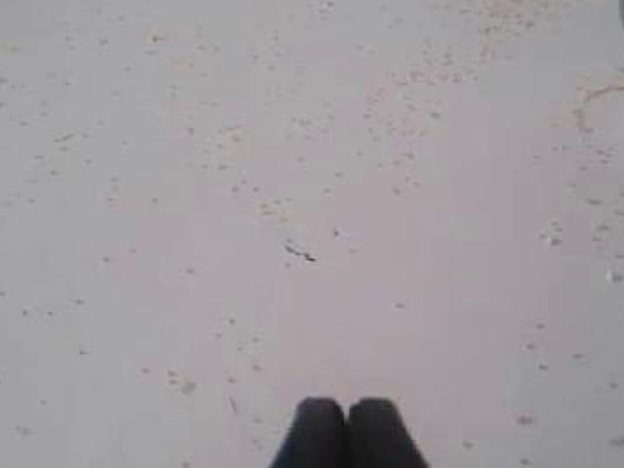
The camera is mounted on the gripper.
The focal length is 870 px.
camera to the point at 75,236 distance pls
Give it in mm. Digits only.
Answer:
351
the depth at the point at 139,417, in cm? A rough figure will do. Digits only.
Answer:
29
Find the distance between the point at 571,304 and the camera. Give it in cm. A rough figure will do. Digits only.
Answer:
30
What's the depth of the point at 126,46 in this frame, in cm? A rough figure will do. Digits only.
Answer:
45
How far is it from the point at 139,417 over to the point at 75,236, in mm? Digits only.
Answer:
95
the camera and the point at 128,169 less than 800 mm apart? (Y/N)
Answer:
Y
